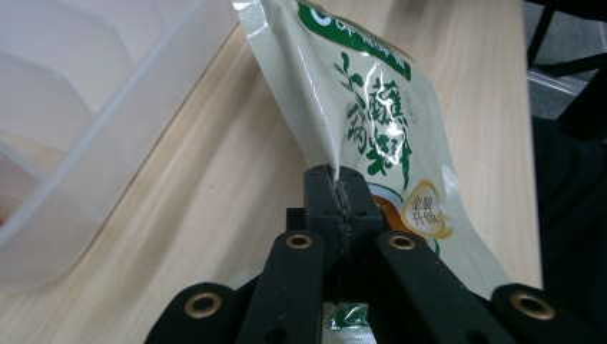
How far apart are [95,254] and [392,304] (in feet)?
0.406

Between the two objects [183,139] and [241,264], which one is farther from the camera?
[183,139]

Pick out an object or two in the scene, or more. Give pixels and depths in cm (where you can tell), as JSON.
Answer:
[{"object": "bin", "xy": [88, 108]}, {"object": "pouch", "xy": [358, 93], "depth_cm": 12.7}]

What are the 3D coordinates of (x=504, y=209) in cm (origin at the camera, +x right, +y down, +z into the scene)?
(10.5, 2.0, 16.1)

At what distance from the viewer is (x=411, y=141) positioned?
0.452 ft

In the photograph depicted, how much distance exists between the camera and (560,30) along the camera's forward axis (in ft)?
5.155

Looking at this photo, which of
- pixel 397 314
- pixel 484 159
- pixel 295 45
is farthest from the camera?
pixel 484 159

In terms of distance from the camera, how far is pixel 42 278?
10.8 cm

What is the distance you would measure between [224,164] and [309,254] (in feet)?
0.328

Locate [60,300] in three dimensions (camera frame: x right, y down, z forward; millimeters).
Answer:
(-94, 49, 119)

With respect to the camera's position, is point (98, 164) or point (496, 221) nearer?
point (98, 164)

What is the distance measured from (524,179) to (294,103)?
0.143m

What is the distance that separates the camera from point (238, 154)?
0.159 meters

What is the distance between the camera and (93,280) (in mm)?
124

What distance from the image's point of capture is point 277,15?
104 millimetres

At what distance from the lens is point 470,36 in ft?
0.749

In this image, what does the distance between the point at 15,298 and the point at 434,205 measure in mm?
172

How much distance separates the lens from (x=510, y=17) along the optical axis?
245mm
